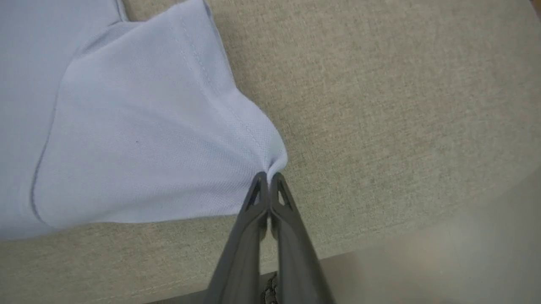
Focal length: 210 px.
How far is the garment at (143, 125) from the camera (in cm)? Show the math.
Actual size: about 13.0 cm
Opposite edges: (143, 21), (143, 222)
Apparent size = 222 - 21 = 201 px
Distance from the camera = focal length * actual size / apparent size = 210 * 13.0 / 201 = 13.6 cm
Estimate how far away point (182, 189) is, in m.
0.135
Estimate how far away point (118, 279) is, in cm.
14.4
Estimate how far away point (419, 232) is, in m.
0.155
